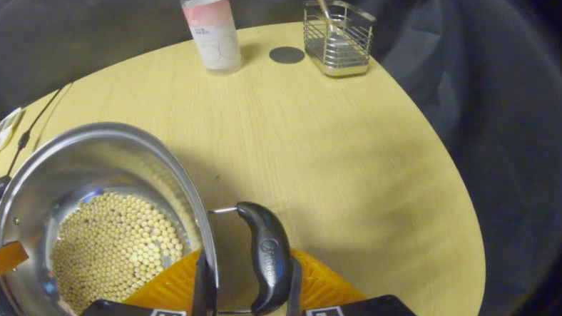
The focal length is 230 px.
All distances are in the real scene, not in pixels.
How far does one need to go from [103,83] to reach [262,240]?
0.47 m

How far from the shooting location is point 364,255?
18.4 centimetres

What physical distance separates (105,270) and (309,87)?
35.4 cm

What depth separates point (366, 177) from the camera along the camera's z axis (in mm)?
226

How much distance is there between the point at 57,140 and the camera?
151 mm

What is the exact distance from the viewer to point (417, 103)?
0.66 m

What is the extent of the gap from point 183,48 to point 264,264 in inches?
17.91

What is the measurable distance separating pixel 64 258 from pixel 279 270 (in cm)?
26.0

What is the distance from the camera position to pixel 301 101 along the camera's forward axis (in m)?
0.29

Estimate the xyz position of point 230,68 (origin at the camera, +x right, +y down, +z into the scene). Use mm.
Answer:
(-72, -153, 313)

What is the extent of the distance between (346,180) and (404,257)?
10.9cm

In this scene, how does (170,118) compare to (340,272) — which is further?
(170,118)

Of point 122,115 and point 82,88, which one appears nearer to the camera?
point 122,115

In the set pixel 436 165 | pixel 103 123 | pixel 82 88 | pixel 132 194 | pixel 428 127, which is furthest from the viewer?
pixel 82 88

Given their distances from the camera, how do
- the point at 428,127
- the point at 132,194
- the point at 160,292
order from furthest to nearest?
the point at 428,127, the point at 132,194, the point at 160,292

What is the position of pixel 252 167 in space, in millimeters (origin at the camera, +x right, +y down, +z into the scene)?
(-30, 11, 235)

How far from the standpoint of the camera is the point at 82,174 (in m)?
0.18

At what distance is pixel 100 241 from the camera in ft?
0.57

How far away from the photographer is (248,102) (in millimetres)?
287

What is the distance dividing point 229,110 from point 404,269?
286mm

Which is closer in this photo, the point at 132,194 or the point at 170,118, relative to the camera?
the point at 132,194

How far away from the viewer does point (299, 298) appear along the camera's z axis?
3.30 inches

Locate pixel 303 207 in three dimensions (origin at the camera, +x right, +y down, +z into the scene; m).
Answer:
(0.022, 0.053, 0.211)
